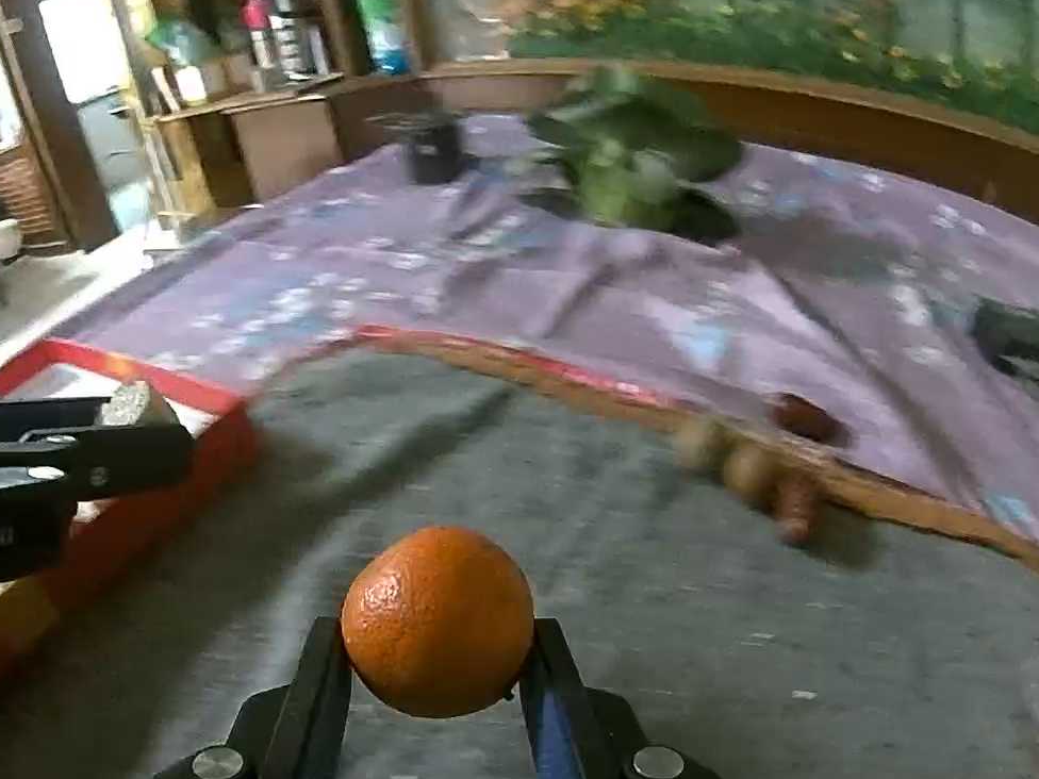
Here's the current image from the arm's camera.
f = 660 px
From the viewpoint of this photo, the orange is 100 mm away.
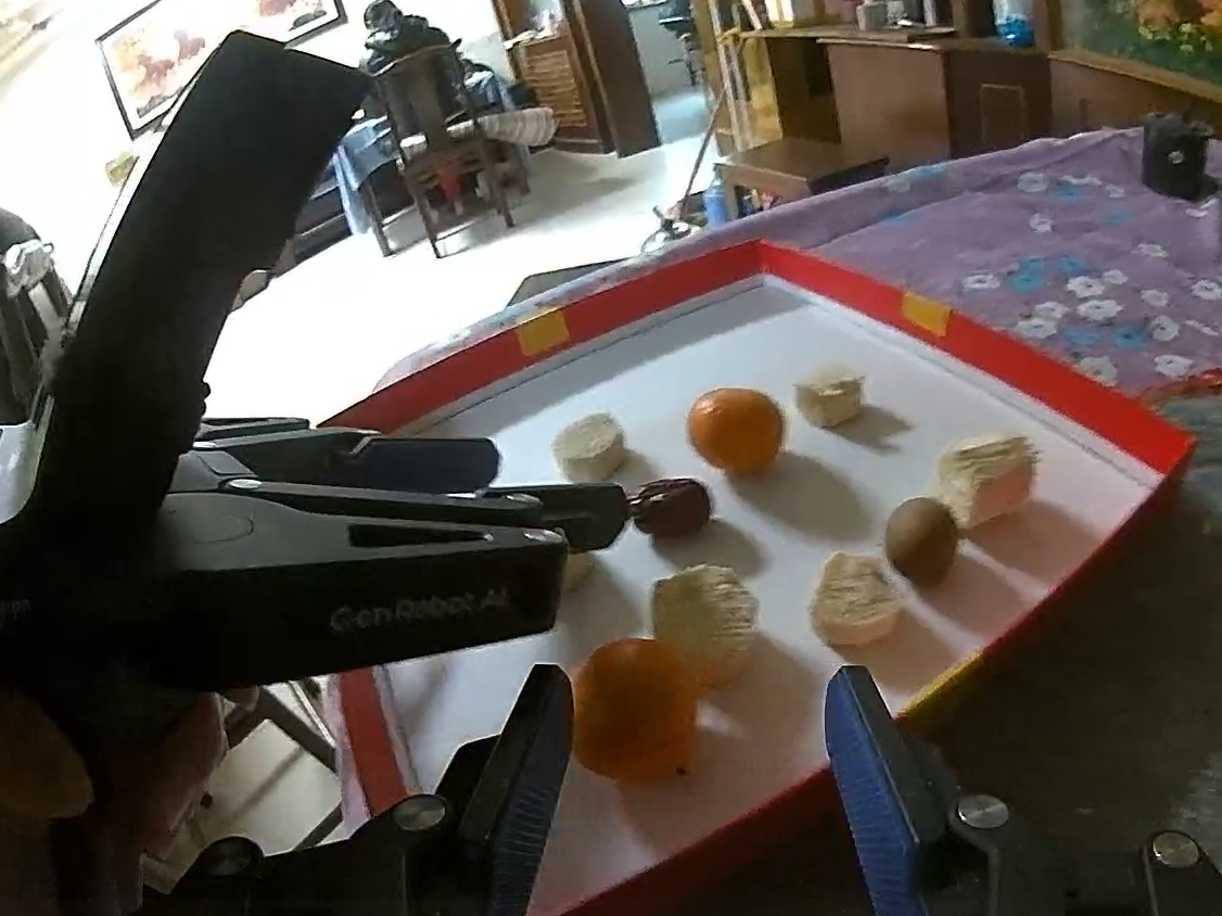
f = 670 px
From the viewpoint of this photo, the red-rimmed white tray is 339 mm away.
